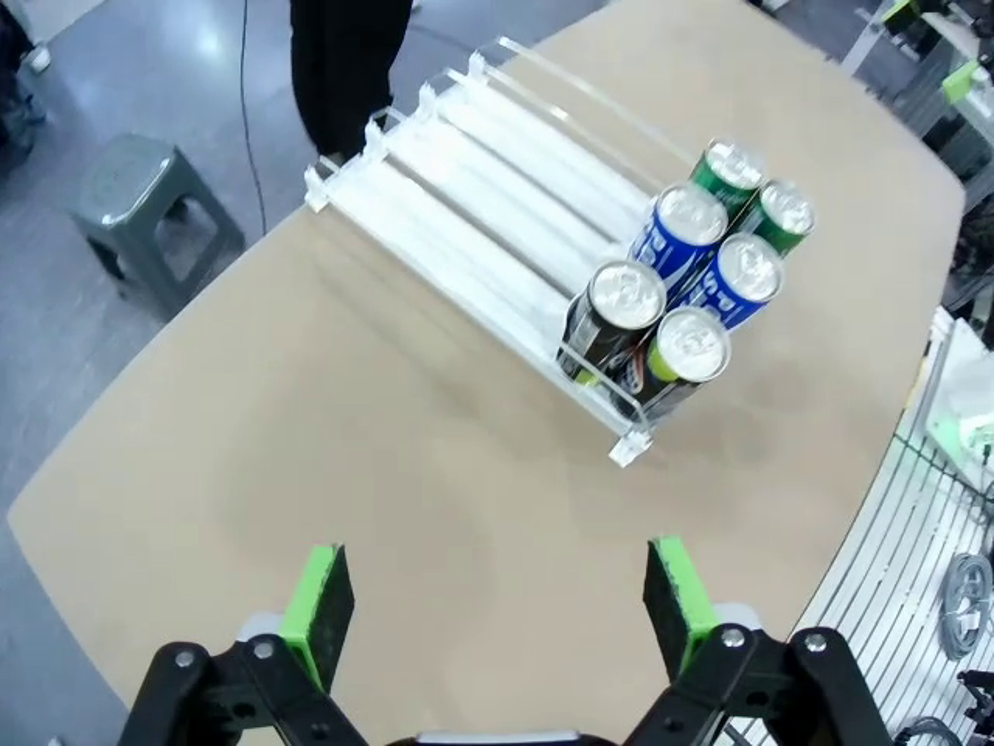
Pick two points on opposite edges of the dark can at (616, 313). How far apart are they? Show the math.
Real size ≈ 4.9 cm
Endpoints: (586, 287), (643, 336)
Apparent size = √((643 - 586)² + (336 - 287)²) = 75 px
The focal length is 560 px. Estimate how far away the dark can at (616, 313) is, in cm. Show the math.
Distance = focal length × real size / apparent size = 560 × 4.9 / 75 = 36.6 cm
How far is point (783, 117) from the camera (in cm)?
61.4
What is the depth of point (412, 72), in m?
1.756
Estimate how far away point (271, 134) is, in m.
1.619
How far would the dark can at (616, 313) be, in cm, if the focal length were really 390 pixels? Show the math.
Distance = focal length × real size / apparent size = 390 × 4.9 / 75 = 25.5 cm
